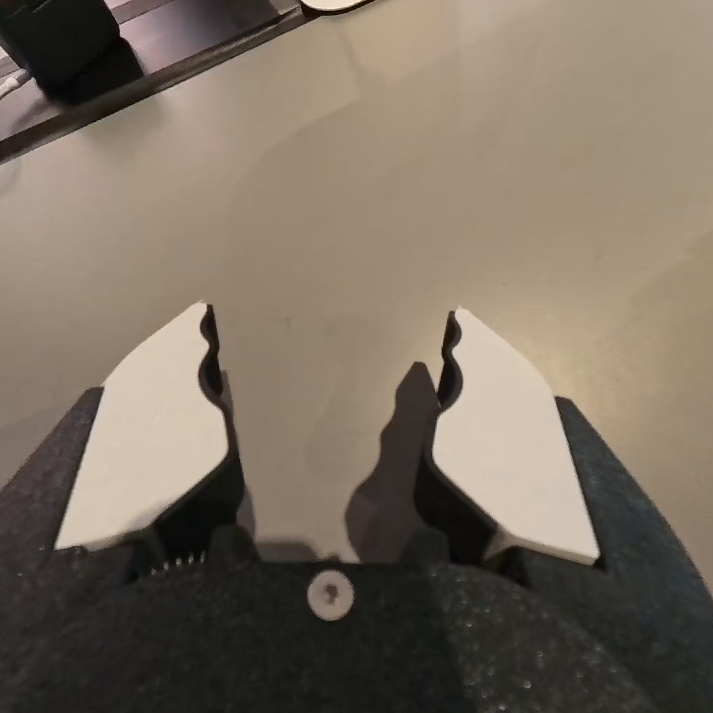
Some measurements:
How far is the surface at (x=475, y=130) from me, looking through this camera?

Looks like 8.6 inches.

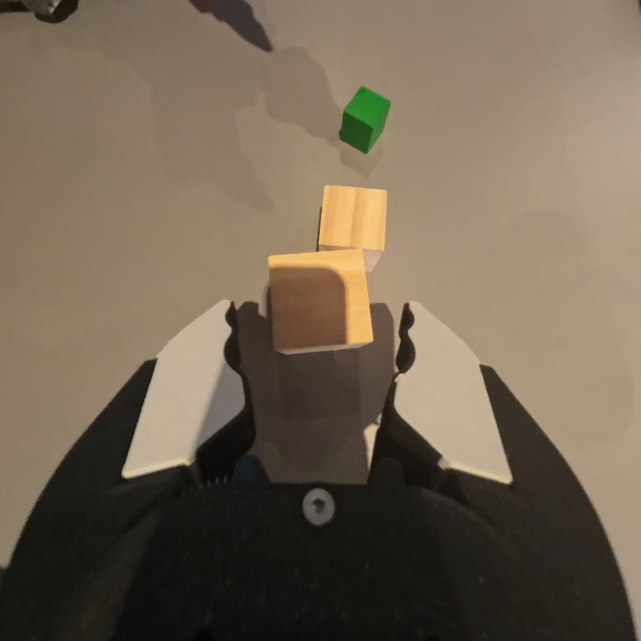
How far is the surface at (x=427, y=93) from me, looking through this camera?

Looks like 8.7 inches.

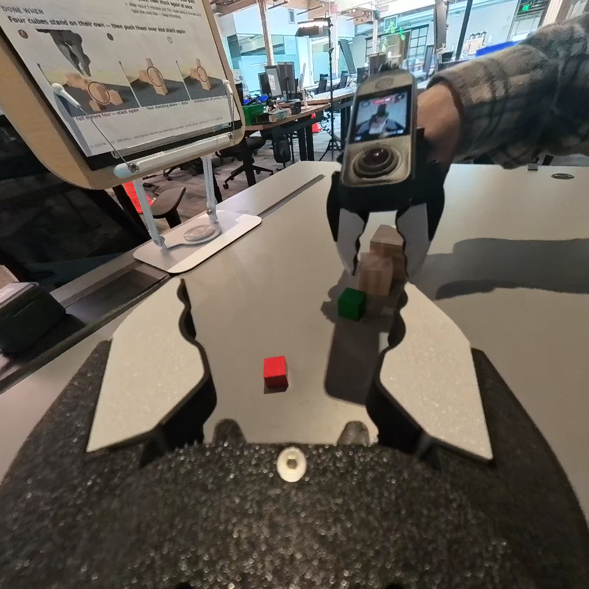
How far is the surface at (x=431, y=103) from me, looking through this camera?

Looks like 8.5 inches.

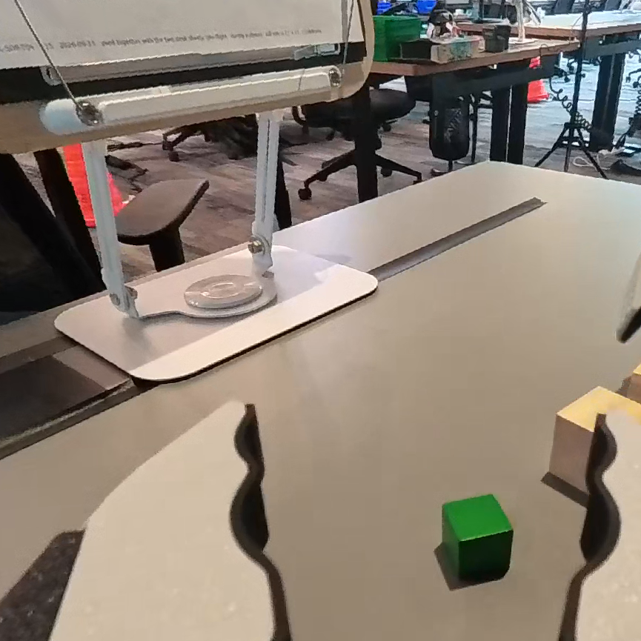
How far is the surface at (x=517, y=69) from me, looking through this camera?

Looks like 111.7 inches.

